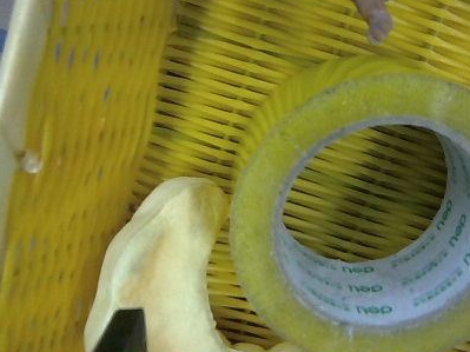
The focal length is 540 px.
Question: If we only count the gripper's forward direction, how far is the tape at [403, 307] from the fingertips (mm)?
Answer: 48 mm

Question: Estimate the left/right move needed to align the gripper with the tape at [403, 307]. (Unit: mm)
Answer: 39 mm to the right

